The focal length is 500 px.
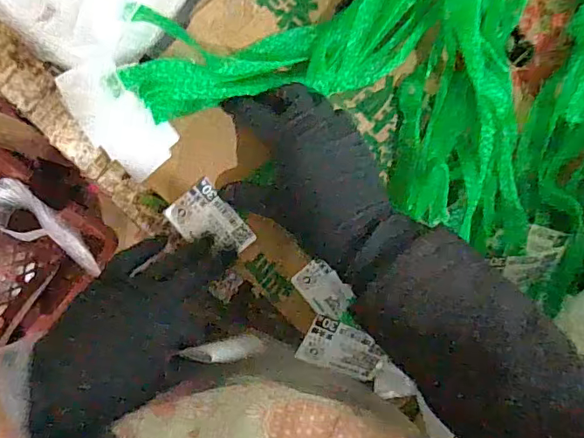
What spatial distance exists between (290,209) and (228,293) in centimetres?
7.9

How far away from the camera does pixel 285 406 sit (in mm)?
279

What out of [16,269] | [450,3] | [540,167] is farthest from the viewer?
[16,269]

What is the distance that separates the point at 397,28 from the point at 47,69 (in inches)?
10.05

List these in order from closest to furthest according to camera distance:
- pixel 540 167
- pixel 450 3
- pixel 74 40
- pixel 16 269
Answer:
pixel 74 40 < pixel 450 3 < pixel 540 167 < pixel 16 269

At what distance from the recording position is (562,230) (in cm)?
40.6

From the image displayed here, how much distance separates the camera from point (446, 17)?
1.188ft

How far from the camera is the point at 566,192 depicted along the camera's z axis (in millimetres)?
408

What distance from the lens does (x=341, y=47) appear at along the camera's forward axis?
35.4 cm

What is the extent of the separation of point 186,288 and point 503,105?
0.854 ft

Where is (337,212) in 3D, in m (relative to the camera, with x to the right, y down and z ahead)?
(0.034, -0.005, 0.384)

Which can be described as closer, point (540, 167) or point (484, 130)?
point (484, 130)

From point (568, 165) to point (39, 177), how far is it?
0.598 meters

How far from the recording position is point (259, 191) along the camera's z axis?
14.85 inches

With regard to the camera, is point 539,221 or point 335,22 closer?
point 335,22

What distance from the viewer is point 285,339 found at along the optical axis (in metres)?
0.373

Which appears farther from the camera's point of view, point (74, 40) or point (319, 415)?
point (74, 40)

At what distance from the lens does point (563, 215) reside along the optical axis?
0.404 meters

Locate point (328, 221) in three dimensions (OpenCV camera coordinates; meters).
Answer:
(0.028, 0.002, 0.383)

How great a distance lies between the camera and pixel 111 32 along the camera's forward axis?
32.8 centimetres

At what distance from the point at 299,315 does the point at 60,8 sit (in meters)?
0.274

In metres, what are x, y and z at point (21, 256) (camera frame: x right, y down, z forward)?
(-0.425, 0.060, 0.753)

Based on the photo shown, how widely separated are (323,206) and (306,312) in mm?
82
